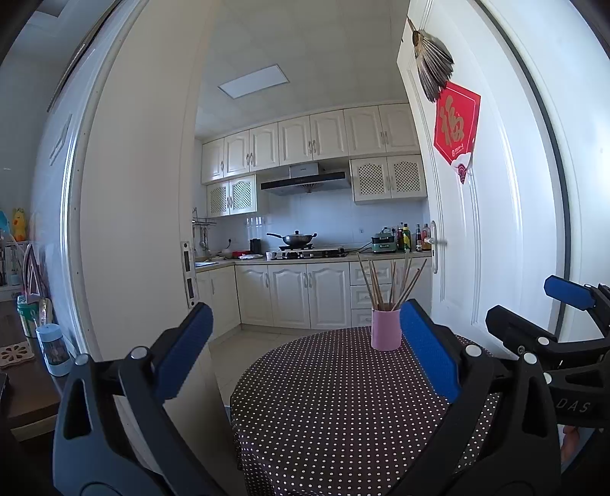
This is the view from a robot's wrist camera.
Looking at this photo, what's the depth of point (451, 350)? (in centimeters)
It's about 7 cm away.
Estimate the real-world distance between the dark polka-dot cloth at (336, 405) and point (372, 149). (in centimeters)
Approximately 219 cm.
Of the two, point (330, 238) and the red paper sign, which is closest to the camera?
Going with the red paper sign.
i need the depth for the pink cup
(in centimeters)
Roughly 50 cm from the viewpoint.
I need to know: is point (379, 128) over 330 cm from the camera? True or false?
False.
